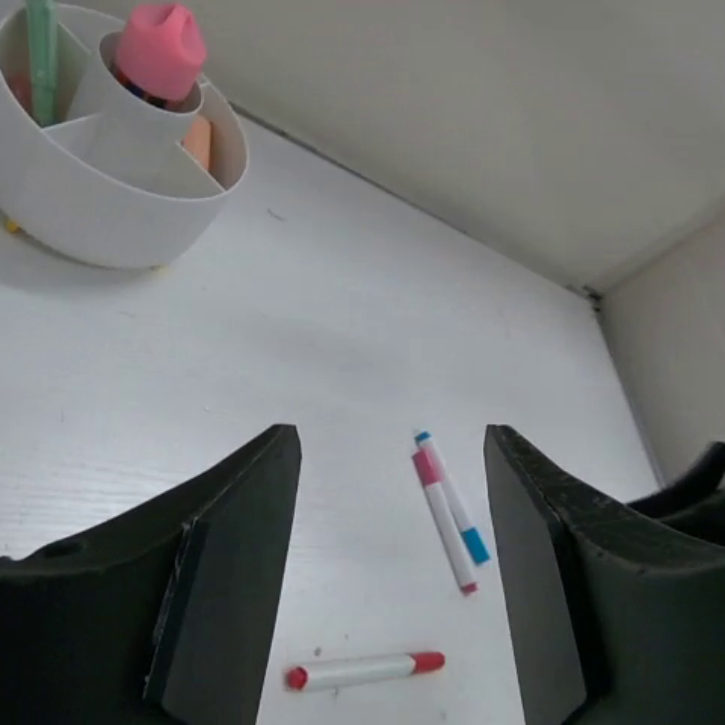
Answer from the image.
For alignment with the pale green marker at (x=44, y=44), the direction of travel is left.
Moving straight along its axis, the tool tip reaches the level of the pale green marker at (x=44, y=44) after twenty-eight centimetres.
